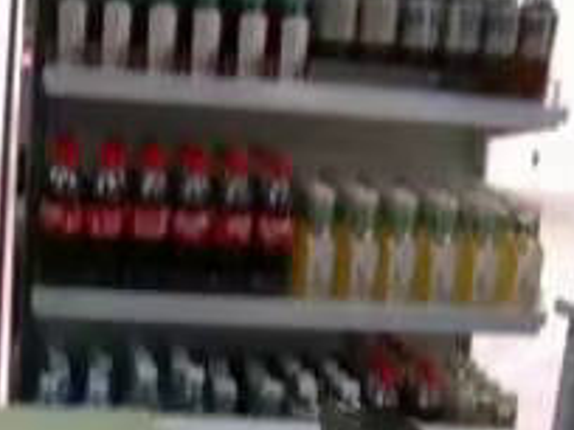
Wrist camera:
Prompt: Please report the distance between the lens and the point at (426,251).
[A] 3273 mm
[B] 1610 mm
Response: B

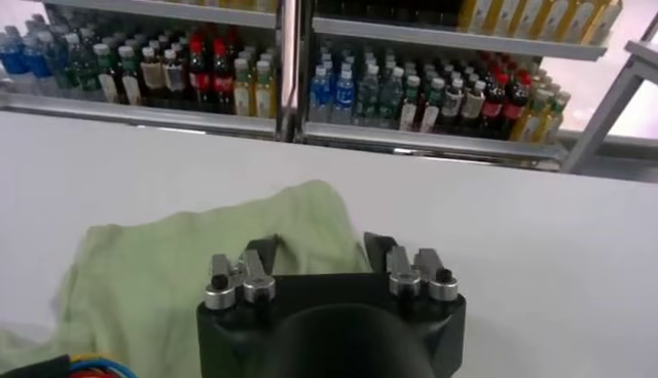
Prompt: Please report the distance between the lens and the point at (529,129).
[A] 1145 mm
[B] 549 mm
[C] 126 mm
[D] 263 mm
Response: A

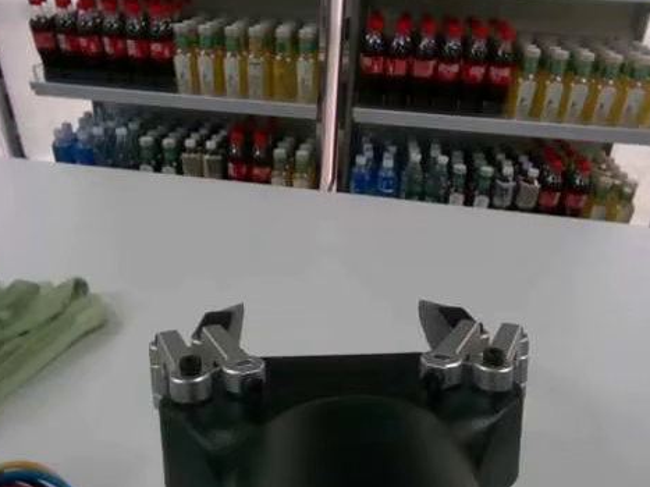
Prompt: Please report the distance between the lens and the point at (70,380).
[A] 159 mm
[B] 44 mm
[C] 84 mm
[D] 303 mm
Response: D

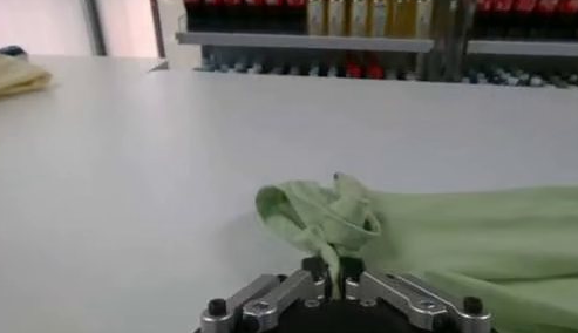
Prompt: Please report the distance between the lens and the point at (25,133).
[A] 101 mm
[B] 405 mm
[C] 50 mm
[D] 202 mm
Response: B

